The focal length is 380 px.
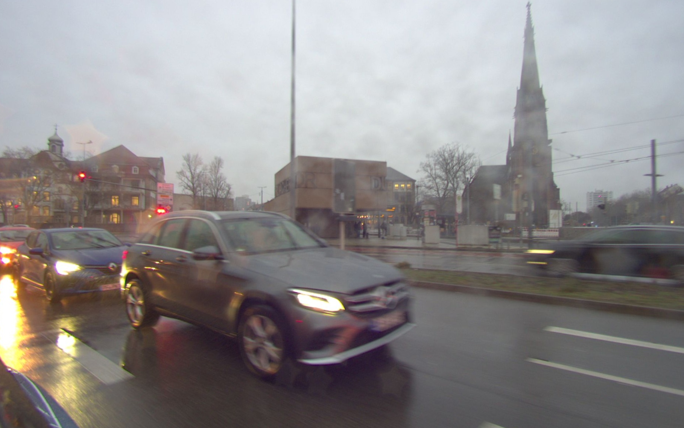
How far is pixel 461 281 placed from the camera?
8582mm

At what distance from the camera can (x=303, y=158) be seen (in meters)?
34.7

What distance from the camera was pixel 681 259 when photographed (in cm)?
870

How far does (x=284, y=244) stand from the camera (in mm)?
5385

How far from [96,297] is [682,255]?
12.9 m

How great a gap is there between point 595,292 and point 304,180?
2916 cm

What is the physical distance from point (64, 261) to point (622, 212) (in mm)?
32280

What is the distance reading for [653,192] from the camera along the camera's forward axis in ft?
84.7

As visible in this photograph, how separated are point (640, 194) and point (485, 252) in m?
15.9

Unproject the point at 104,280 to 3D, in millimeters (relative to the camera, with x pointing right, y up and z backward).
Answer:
(-4695, -1277, -7419)

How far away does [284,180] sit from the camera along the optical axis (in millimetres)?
40452

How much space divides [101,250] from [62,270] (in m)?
0.93

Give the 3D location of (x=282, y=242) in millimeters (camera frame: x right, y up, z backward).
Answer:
(-894, -421, -5619)

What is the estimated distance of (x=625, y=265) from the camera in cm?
933

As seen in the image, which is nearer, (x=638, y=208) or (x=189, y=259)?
(x=189, y=259)

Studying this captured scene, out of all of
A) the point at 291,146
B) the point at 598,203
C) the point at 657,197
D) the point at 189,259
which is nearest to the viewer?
the point at 189,259

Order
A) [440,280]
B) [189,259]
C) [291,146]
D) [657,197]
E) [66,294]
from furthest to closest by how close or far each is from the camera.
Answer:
[657,197] → [291,146] → [440,280] → [66,294] → [189,259]

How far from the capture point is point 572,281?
8946 mm

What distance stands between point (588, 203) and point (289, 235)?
3019cm

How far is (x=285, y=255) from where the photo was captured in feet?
12.9

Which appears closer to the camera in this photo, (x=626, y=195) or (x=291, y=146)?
(x=291, y=146)

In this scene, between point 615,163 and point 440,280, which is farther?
point 615,163

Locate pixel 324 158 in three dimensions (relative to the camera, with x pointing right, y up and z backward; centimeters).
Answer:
(-167, 507, -3539)
